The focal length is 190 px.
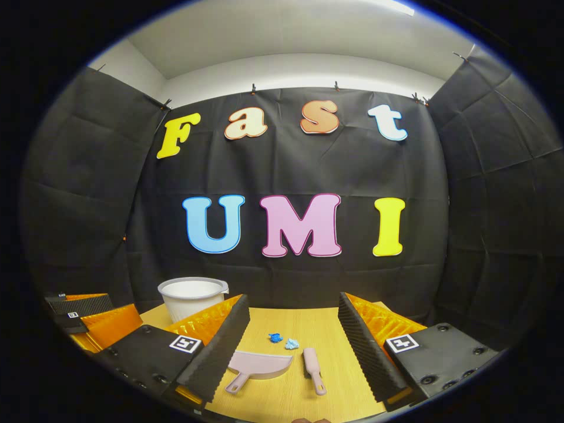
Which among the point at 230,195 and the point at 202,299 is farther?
the point at 230,195

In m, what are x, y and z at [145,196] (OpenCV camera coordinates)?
(-0.806, -0.105, 0.889)

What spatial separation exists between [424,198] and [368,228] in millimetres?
358

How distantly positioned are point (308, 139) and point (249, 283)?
0.823 m

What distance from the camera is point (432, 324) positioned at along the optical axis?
593mm

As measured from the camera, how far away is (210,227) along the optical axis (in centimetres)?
84.8

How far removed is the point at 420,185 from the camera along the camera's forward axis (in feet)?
2.427

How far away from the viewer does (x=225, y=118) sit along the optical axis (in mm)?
885

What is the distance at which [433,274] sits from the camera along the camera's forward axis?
0.685m

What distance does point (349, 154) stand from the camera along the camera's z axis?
0.804 metres

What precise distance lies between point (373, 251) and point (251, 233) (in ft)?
1.835

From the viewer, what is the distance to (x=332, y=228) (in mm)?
786

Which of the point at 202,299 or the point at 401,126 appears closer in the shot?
the point at 202,299

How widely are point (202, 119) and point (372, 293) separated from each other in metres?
1.385

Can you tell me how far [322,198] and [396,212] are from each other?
36.2 centimetres

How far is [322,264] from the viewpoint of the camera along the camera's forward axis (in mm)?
785

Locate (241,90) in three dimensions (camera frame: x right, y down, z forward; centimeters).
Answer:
(-26.2, -84.4, 91.5)

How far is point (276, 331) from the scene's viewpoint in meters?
0.589

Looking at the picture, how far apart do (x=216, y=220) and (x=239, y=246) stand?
0.588 feet

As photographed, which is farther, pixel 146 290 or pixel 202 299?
pixel 146 290

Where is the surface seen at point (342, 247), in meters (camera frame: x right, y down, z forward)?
(0.263, 0.179, 0.778)
